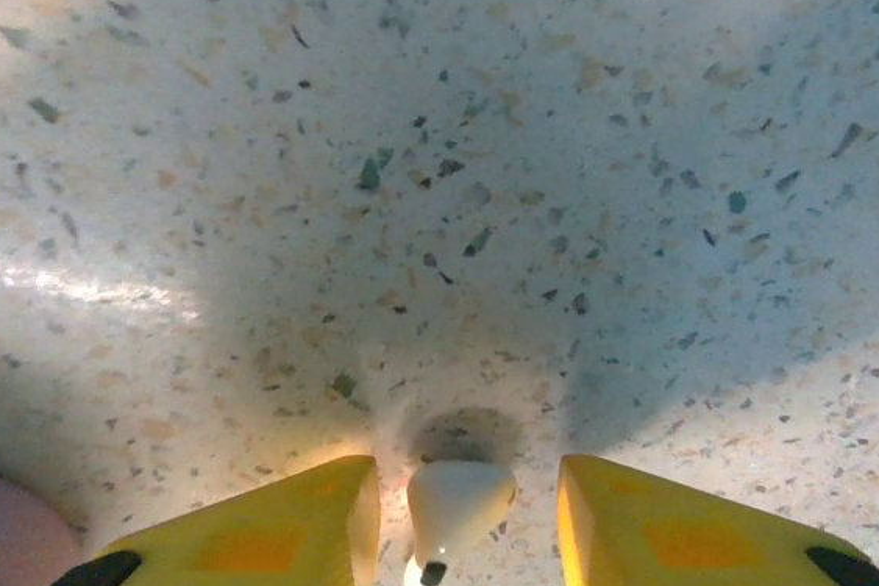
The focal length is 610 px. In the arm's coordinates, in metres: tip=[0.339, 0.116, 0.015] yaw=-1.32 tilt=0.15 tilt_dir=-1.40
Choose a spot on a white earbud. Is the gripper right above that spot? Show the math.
White earbud: pixel (458, 500)
Where the gripper would land: (468, 486)
Gap right in the image ≈ -0.003 m
Gap up in the image ≈ 0.005 m, ignoring height (the point only appears below the landing spot because of the viewpoint)
Image right, in the arm's axes = (cos(yaw), sin(yaw)) = (cos(-1.32), sin(-1.32)) = (0.248, -0.969)
Image up, in the arm's axes = (-sin(yaw), cos(yaw)) = (0.969, 0.248)
Move = gap right × image right + gap up × image up = -0.003 × (0.248, -0.969) + 0.005 × (0.969, 0.248) = (0.004, 0.004) m
New position = tip + move = (0.339, 0.116) + (0.004, 0.004) = (0.343, 0.120) m
Distance to move = √(0.004² + 0.004²) = 0.006 m
Lined up (within 0.02 m)? 0.006 < 0.02, so yes
